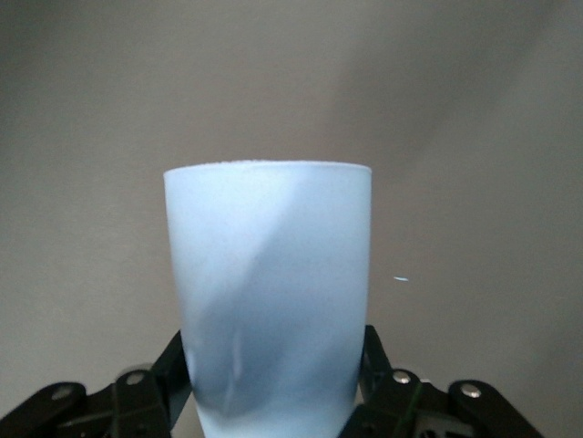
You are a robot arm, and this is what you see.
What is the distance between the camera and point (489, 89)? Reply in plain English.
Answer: 37.1 cm or so.
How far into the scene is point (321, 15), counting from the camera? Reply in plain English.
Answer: Roughly 33.6 cm from the viewpoint.
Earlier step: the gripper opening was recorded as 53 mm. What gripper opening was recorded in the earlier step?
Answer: The recorded gripper opening was 53 mm.
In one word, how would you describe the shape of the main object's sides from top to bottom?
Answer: Tapered
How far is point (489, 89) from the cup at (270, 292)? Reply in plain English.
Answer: Around 37.3 cm.
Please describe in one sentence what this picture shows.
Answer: The picture shows a pale bluish-white cup positioned between two black gripper fingers against a plain greyish background.
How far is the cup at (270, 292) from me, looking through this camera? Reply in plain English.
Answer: It's about 11.1 cm away.
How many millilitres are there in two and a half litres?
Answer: There are 2,500 millilitres in two and a half litres.
